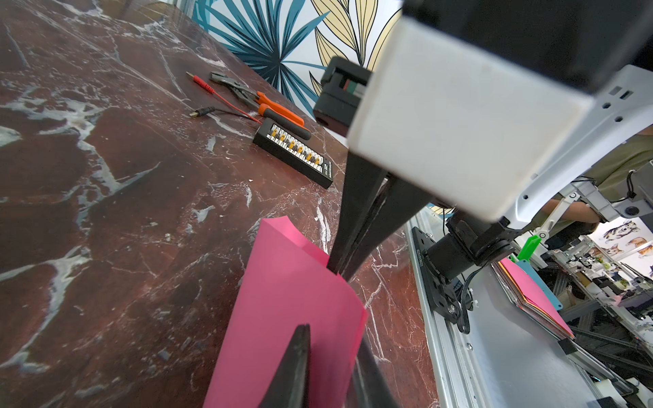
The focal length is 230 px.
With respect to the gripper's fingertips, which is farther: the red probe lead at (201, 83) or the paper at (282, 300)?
The red probe lead.
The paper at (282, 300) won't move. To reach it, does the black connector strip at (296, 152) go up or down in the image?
Down.
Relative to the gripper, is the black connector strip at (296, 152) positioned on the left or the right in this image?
Left.
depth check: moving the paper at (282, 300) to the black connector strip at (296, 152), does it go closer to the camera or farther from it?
Farther.
